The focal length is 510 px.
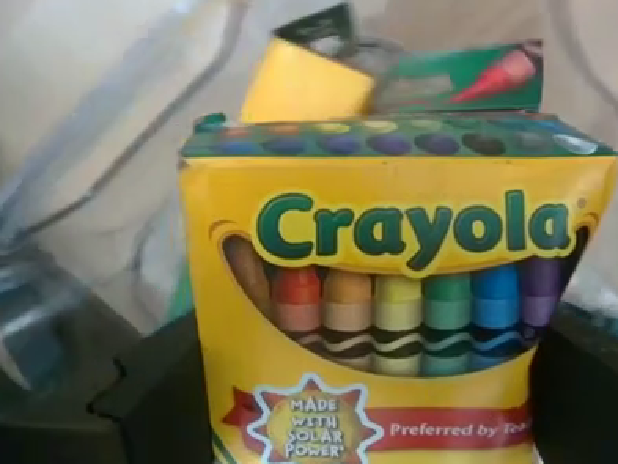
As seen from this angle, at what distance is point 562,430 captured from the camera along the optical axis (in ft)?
0.265

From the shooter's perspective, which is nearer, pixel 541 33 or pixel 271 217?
pixel 271 217

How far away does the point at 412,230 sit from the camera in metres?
0.073

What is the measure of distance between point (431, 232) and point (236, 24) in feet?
0.491

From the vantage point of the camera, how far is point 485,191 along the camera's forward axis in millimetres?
72

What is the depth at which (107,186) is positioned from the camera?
0.684 feet

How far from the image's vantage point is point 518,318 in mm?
78

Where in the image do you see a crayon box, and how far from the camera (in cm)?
(390,299), 7.7 cm

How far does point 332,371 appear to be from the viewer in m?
0.080

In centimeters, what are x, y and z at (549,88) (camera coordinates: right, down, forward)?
(9.4, -5.6, 19.4)

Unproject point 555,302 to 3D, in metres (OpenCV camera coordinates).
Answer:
(0.039, 0.011, 0.078)

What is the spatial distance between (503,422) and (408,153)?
0.047 metres

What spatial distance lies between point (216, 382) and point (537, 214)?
56 mm

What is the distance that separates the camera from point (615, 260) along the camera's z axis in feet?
0.686

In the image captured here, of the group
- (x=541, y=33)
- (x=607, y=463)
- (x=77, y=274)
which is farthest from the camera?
(x=77, y=274)

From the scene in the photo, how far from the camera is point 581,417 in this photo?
7.6 cm

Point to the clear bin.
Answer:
[41, 236]

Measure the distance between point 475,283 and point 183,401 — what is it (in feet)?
0.154

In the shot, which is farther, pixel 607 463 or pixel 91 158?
pixel 91 158
